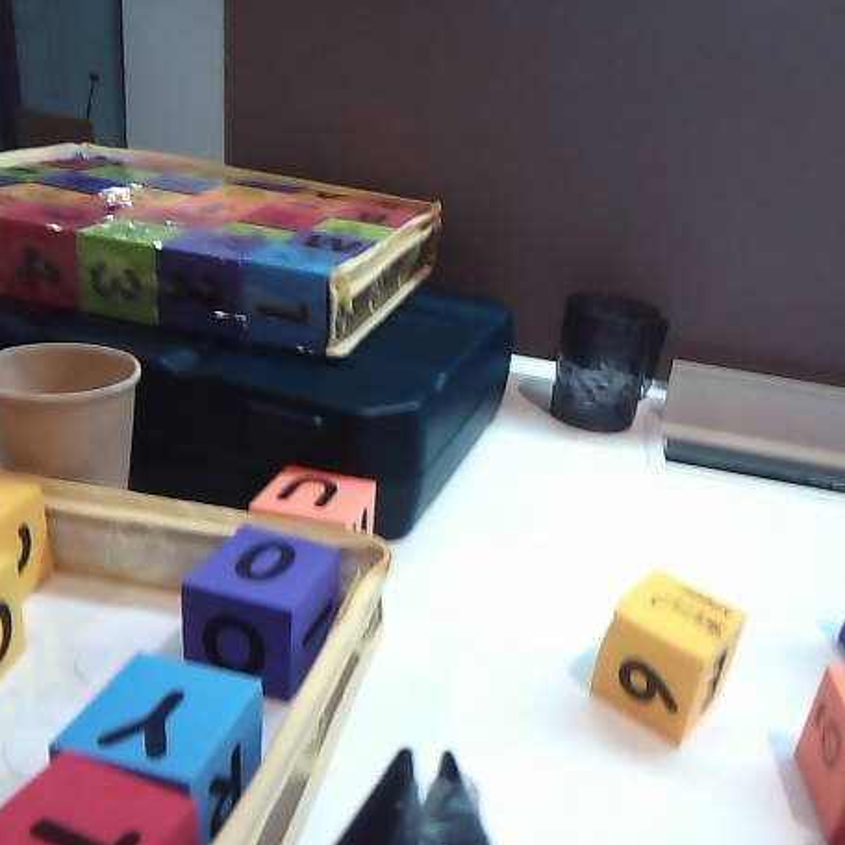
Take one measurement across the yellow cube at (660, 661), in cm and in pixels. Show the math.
Real span ~ 6.7 cm
Edge pixels: (633, 718), (696, 590)
Apparent span = sqrt((696 - 633)**2 + (718 - 590)**2) = 143 px
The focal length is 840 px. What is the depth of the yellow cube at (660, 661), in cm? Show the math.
Depth = focal length * real span / apparent span = 840 * 6.7 / 143 = 39.4 cm
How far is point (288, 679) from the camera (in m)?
0.364
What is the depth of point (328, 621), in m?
0.396
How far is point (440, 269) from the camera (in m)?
0.750
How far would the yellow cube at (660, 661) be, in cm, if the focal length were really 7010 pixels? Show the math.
Depth = focal length * real span / apparent span = 7010 * 6.7 / 143 = 328.4 cm
